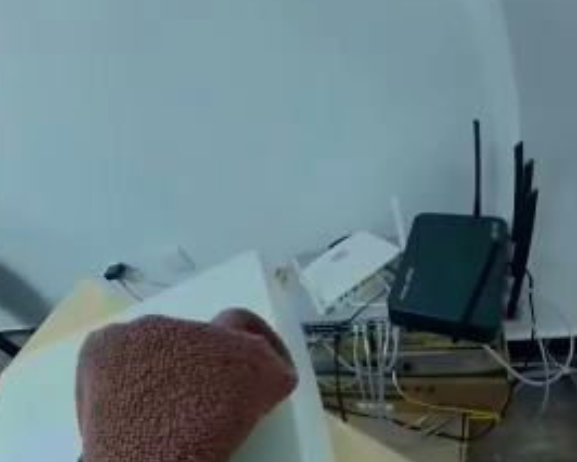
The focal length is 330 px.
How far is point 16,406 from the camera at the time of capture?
146 millimetres

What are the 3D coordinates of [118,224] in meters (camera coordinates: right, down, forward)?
(-0.488, -0.039, 0.893)

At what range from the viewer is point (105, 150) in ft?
2.420

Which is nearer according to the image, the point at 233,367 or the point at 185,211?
the point at 233,367

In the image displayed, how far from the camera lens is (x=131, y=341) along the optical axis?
0.234 ft

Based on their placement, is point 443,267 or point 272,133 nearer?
point 443,267

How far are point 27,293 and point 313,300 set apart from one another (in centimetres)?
148.1

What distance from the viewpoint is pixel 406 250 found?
25.35 inches

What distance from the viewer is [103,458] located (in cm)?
5.4

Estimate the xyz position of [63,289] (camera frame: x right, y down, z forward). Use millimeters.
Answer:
(-960, 221, 1188)

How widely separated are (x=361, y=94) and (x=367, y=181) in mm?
174

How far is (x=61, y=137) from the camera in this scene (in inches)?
27.99

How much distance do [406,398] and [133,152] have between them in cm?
80.6

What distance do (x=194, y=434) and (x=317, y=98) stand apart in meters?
0.637

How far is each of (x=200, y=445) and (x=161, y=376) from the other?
1.9 centimetres

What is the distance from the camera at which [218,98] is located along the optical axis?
645 mm

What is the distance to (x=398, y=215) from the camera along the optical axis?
66.4 cm

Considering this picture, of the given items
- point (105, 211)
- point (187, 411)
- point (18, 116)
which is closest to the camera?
point (187, 411)

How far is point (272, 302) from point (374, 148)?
58.6cm

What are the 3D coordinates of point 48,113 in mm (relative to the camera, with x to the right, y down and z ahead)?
(-543, -328, 669)

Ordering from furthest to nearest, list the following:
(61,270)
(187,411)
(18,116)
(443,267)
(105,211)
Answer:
1. (61,270)
2. (105,211)
3. (18,116)
4. (443,267)
5. (187,411)

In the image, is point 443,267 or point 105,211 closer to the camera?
point 443,267

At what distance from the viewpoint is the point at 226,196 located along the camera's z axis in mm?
792
